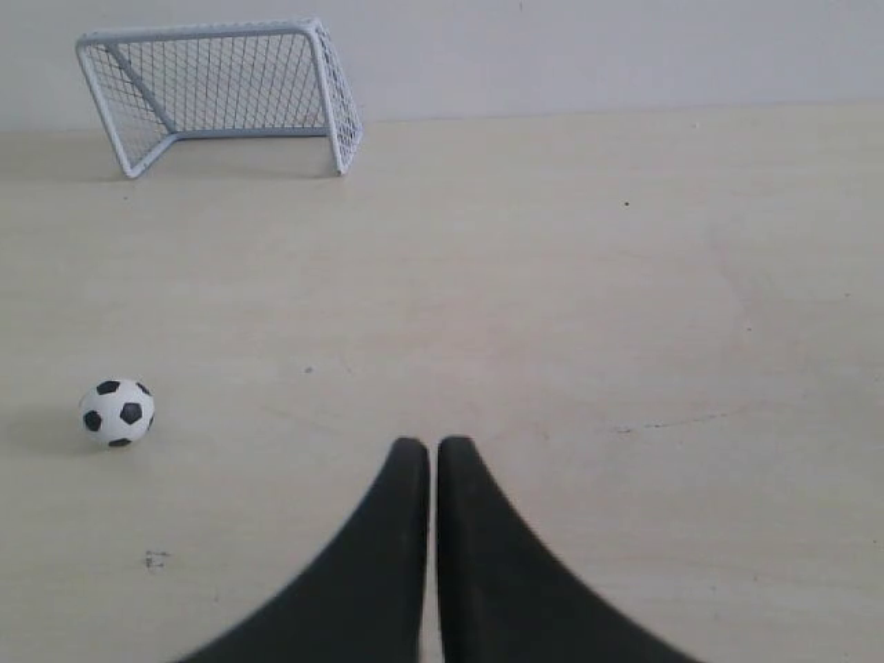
Q: Does the soccer ball seen at 115,408 lie on the left-hand or right-hand side of the gripper?
A: Left
Q: Along the approach axis only, how far from the fingertips to the soccer ball seen at 115,408, in inches?
A: Approximately 7.7 inches
